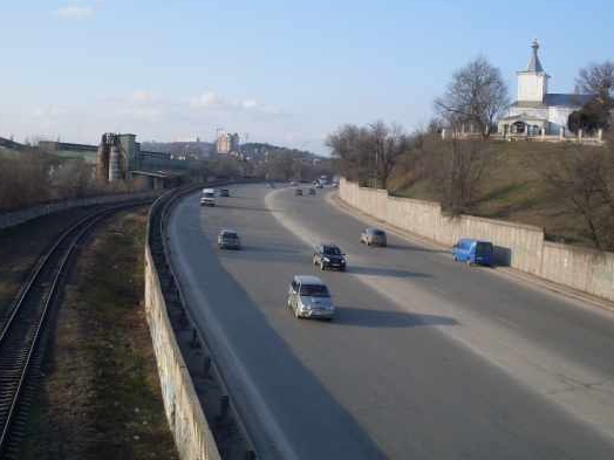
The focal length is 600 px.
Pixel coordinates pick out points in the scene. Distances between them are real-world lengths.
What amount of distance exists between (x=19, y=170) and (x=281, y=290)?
40.5 metres

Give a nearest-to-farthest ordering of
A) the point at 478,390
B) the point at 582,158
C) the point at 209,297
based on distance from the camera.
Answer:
the point at 478,390 → the point at 209,297 → the point at 582,158

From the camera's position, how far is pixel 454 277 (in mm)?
31799

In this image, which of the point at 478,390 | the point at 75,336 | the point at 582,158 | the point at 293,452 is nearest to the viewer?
the point at 293,452

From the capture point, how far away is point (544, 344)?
773 inches

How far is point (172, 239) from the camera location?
40673 millimetres

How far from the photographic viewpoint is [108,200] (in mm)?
70446

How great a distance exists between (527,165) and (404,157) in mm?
23340

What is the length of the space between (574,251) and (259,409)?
71.2ft

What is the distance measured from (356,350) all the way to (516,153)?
50.2 meters

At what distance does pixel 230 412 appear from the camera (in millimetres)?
12302

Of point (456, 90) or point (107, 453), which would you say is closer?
point (107, 453)

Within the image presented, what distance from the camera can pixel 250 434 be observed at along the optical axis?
11.9 metres

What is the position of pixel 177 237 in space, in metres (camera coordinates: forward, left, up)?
(41.95, 9.07, -0.49)

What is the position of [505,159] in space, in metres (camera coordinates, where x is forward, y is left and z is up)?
(61.11, -20.23, 7.17)

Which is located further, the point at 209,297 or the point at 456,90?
the point at 456,90

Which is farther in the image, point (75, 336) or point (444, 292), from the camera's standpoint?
point (444, 292)

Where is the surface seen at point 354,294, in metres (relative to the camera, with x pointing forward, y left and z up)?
(26.27, -2.07, -2.81)

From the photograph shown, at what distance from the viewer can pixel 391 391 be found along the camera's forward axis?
1453cm

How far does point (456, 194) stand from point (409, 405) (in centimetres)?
3447

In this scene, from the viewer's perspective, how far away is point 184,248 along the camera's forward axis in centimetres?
3701

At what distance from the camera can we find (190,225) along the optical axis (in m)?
49.4

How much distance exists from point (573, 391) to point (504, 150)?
173ft
